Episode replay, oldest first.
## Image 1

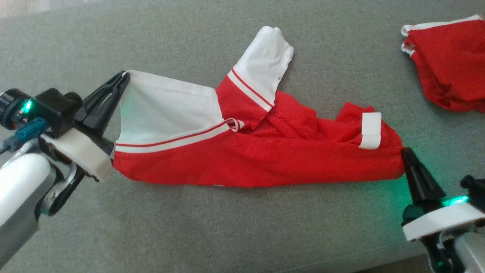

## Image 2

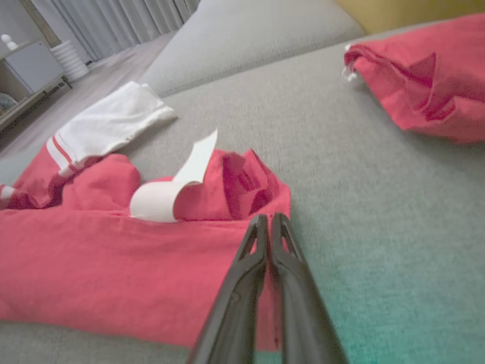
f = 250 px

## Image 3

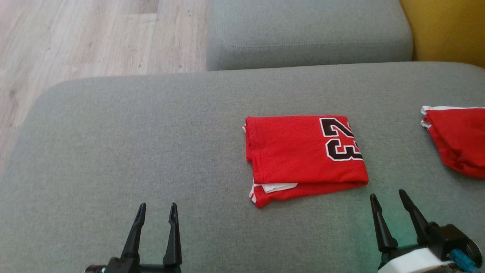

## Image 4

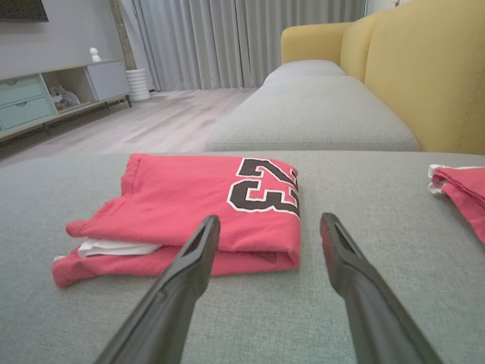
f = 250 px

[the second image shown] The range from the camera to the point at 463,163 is 13.5 centimeters.
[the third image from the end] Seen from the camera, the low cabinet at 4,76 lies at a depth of 220.7 centimeters.
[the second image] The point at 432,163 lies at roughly 14.2 centimeters from the camera.
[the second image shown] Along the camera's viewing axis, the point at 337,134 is 18.5 centimeters out.
